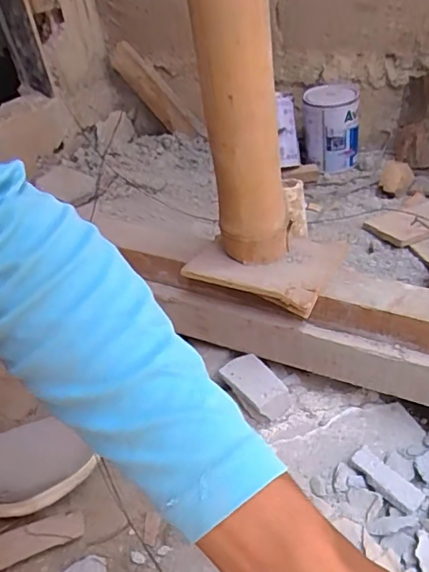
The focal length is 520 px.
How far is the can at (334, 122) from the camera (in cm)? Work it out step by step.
Edge pixels: (330, 84), (330, 172)
Physical span ≈ 16.6 cm
Apparent span = 172 - 84 = 88 px
Distance from the camera = focal length × physical span / apparent span = 520 × 16.6 / 88 = 98.1 cm
